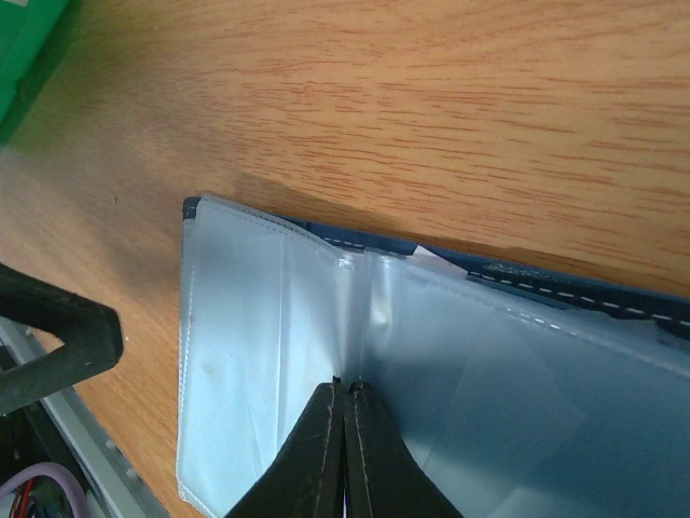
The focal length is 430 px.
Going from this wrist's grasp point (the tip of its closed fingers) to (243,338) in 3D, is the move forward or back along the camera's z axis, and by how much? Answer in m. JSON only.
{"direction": "forward", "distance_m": 0.018}

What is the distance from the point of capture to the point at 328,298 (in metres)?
0.093

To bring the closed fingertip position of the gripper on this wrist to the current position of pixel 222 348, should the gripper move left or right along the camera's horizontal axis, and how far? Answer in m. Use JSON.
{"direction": "left", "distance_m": 0.034}

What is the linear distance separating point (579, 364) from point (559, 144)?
35mm

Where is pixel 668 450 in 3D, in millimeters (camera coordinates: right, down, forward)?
(47, 28, 60)

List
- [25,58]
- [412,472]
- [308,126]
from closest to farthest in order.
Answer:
[412,472] → [308,126] → [25,58]

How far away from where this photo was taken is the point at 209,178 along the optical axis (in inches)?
5.19

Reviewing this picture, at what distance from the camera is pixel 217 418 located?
0.412 feet

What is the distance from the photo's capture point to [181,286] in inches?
5.31

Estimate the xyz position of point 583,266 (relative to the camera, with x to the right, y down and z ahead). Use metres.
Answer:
(0.038, 0.002, 0.066)

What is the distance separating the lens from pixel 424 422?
0.085 m

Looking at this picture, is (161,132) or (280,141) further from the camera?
(161,132)

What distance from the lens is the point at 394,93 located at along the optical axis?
0.085m

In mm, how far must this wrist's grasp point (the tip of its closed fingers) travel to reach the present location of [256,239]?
45

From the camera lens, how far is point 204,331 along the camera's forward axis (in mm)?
125

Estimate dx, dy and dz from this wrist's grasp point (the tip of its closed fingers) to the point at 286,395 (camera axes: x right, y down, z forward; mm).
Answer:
(-15, 1, 10)

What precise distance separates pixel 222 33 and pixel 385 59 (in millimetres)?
60

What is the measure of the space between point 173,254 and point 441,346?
4.30 inches

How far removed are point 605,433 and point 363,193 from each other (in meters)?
0.061

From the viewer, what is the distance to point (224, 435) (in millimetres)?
125

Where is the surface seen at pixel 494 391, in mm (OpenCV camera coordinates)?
(27, 24, 75)

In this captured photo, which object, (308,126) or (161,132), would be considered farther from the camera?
(161,132)

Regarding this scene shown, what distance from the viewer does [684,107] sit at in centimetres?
5.6

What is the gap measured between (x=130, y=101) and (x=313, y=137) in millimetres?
102

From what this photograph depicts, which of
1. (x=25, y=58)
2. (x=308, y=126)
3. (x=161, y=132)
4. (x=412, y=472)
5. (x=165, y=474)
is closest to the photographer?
(x=412, y=472)

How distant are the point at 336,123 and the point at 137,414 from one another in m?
0.167

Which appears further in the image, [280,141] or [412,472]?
[280,141]
